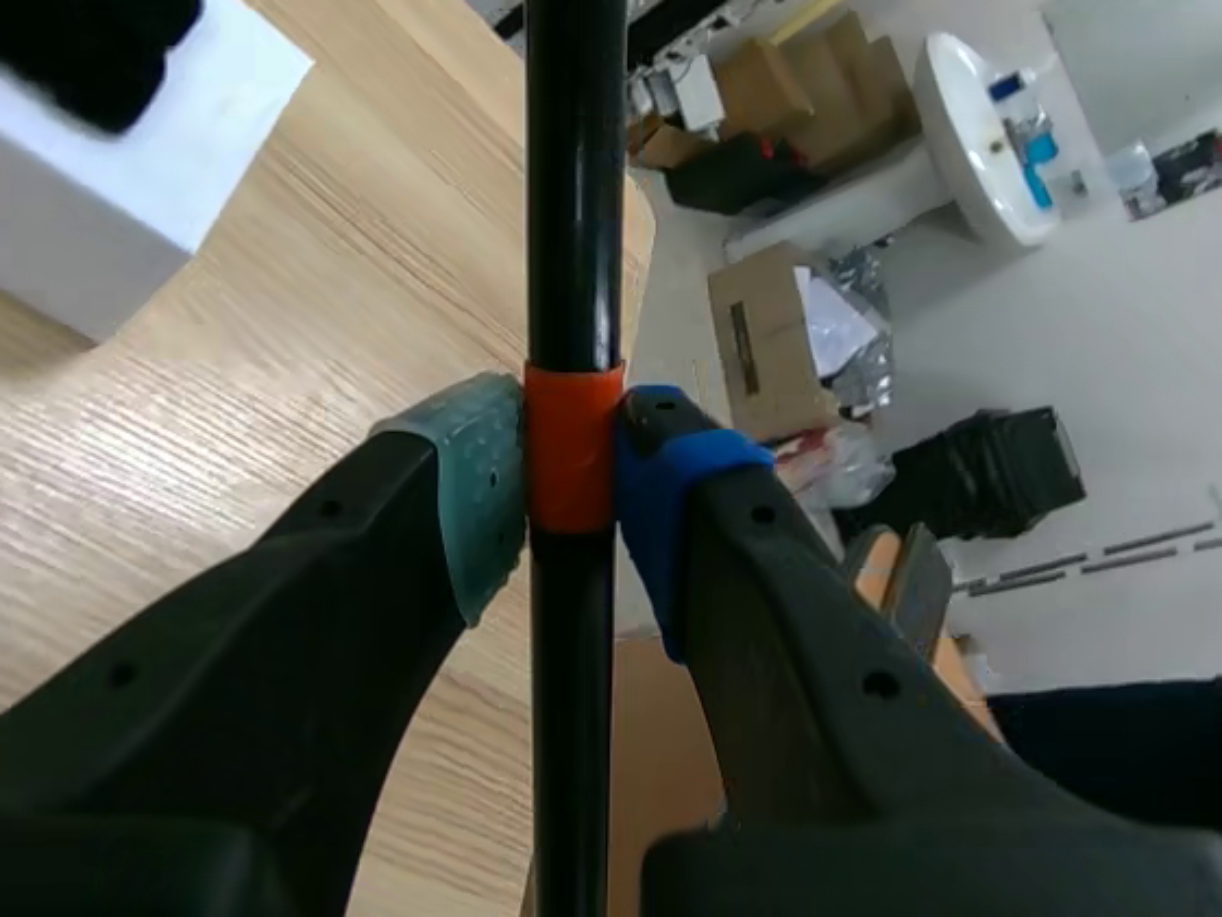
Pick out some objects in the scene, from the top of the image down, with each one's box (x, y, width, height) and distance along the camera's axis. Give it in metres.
1. cardboard box: [784, 13, 129, 161]; 2.199 m
2. white sink: [913, 33, 146, 213]; 1.966 m
3. cardboard box: [714, 39, 101, 100]; 2.107 m
4. cardboard box: [625, 115, 87, 55]; 2.026 m
5. cardboard box: [708, 244, 131, 198]; 2.038 m
6. black trash bin: [834, 407, 253, 133]; 2.066 m
7. clear plastic bag: [775, 420, 118, 90]; 2.000 m

